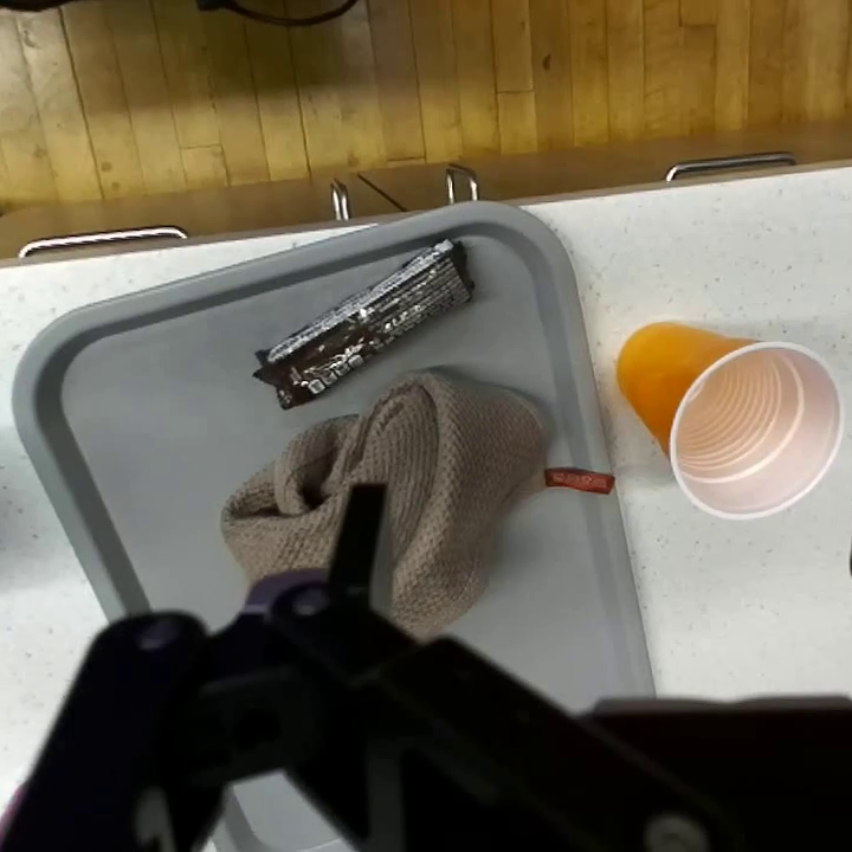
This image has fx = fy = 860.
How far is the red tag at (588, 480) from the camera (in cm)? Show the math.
Real span ≈ 4.2 cm
Endpoints: (544, 475), (613, 484)
Span in the image = √((613 - 544)² + (484 - 475)²) = 70 px
Depth = focal length · real span / span in the image = 860 · 4.2 / 70 = 51.6 cm
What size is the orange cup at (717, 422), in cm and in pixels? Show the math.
Real span ≈ 10.5 cm
Endpoints: (632, 407), (838, 445)
Span in the image = √((838 - 632)² + (445 - 407)²) = 209 px
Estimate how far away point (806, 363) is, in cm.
41.8
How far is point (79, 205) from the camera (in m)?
1.108
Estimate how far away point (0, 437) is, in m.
0.460
